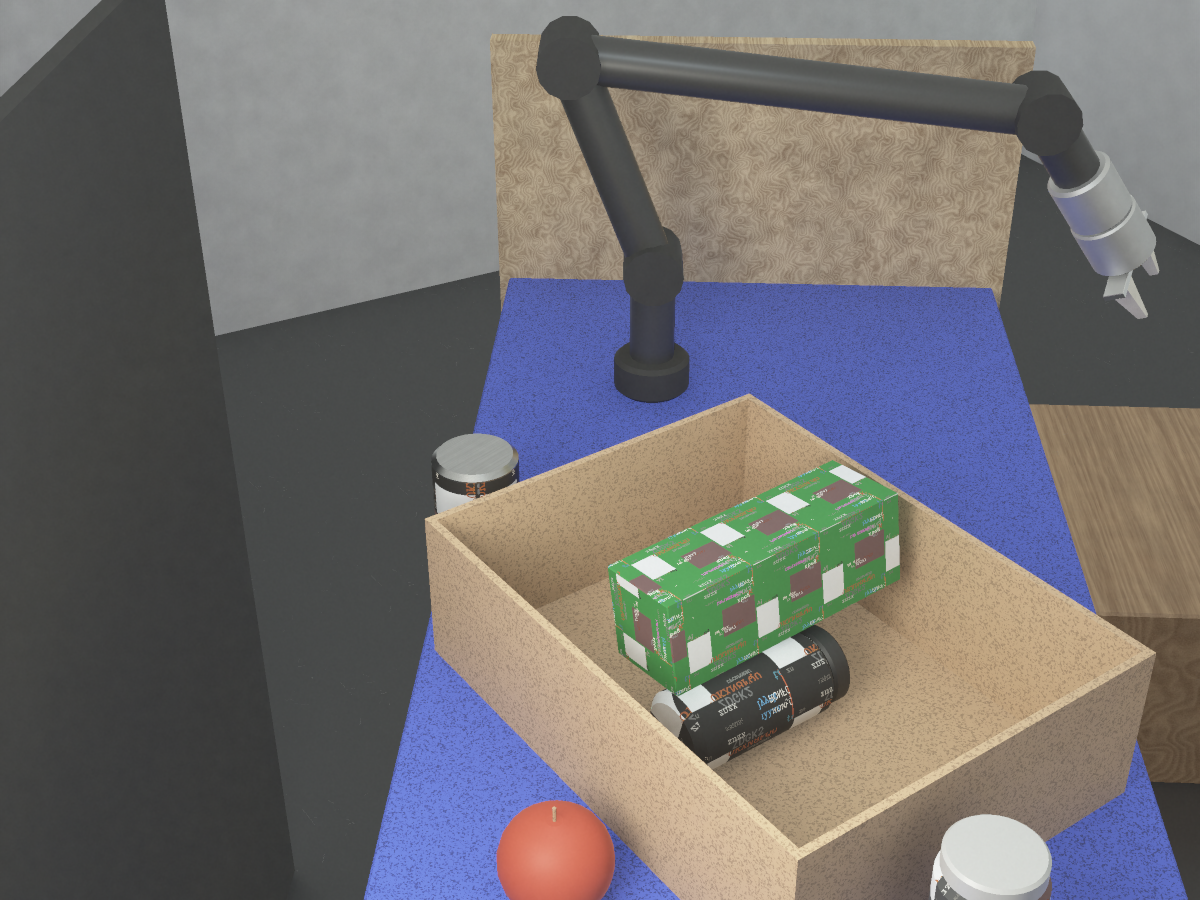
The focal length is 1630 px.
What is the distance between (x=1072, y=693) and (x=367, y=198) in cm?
285.6

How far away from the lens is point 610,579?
3.606 feet

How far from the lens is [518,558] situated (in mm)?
1224

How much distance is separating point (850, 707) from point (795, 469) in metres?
0.205

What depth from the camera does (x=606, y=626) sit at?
48.88 inches

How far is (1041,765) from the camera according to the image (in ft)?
3.296

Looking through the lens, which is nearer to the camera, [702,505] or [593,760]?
[593,760]

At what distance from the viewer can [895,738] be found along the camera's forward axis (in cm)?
113.5

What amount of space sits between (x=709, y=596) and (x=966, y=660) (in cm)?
23.1

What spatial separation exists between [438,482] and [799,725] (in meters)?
0.319

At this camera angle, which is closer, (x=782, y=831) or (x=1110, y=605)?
(x=782, y=831)

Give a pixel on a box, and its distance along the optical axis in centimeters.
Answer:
(754, 575), 108.3 centimeters

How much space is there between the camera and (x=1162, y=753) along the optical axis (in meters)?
2.395

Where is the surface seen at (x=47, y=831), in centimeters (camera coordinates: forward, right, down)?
(138.3, -46.9, 32.4)

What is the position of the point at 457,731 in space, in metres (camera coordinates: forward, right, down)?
(1.148, -0.100, 0.198)

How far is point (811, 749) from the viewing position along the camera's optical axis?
1126mm

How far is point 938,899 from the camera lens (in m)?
0.903

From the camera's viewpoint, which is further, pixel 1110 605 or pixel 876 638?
pixel 1110 605
